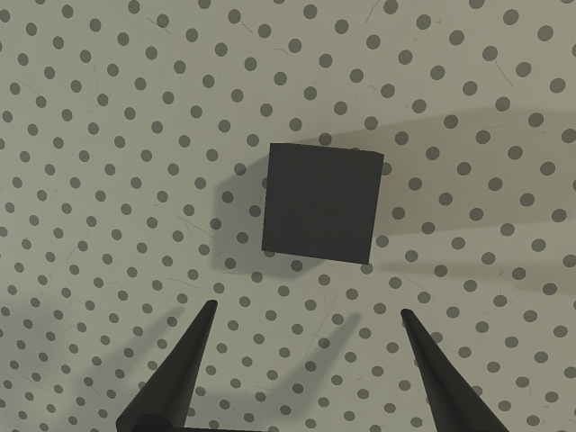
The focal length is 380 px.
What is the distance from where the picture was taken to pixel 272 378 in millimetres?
239

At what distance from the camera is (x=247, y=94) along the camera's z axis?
20.8 cm

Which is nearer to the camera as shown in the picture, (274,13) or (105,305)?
(274,13)

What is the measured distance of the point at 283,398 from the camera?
9.48 inches

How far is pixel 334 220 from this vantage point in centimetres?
16.5

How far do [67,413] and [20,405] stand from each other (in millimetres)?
37

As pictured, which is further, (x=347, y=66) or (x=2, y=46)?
(x=2, y=46)

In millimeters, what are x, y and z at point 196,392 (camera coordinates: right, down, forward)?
(-60, 117, 250)

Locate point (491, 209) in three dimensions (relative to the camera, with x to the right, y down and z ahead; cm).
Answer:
(10.8, -0.4, 20.1)

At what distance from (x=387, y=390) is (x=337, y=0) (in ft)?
0.725

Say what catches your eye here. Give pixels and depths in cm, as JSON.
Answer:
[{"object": "block", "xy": [321, 202], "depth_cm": 16.4}]

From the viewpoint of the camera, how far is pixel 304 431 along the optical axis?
0.798 ft

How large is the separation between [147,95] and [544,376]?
0.276 m

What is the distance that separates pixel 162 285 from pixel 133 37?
0.479ft

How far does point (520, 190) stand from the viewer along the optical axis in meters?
0.197

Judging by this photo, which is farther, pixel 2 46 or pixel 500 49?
pixel 2 46

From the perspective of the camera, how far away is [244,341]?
0.778ft

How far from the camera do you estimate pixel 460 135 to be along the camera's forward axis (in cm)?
19.6
